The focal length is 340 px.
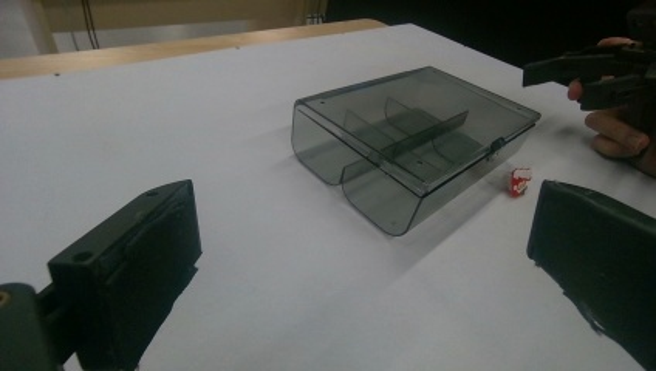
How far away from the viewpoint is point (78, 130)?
268 millimetres

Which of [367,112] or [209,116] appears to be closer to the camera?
[367,112]

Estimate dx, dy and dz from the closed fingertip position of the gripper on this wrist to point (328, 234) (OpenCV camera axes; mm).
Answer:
(-9, 25, 111)

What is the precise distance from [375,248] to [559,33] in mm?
780

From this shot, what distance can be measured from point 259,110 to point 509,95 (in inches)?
13.82

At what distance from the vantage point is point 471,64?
0.538 meters

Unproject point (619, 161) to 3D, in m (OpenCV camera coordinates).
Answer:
(0.316, -0.026, 0.360)

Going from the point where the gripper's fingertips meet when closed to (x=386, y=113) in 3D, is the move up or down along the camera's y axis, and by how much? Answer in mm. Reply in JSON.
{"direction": "up", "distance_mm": 72}

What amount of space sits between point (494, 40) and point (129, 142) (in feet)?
2.860

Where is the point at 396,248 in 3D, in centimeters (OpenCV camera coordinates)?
(4.6, 4.2, 22.4)

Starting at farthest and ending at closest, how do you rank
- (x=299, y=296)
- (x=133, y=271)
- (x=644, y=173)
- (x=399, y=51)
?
(x=399, y=51) → (x=644, y=173) → (x=299, y=296) → (x=133, y=271)

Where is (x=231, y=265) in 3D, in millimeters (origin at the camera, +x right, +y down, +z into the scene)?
(-56, 46, 196)

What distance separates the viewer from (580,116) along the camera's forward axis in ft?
1.442

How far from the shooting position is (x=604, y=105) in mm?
328

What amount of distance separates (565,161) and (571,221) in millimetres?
326

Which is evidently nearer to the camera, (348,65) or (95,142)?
(95,142)

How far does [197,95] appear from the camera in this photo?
0.339m

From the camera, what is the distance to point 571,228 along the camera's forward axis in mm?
80

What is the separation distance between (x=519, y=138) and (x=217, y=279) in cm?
26.0

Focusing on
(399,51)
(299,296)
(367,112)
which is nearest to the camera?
(299,296)

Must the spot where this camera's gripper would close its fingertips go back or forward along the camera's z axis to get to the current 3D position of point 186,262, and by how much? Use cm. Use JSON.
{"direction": "back", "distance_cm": 3.3}

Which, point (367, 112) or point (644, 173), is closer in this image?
point (367, 112)

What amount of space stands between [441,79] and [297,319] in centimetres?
27.1

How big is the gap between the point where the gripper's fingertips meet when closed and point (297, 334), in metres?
0.093

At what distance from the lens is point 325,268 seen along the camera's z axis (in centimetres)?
20.4

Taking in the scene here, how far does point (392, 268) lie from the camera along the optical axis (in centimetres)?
21.1

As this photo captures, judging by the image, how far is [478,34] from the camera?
2.830 ft
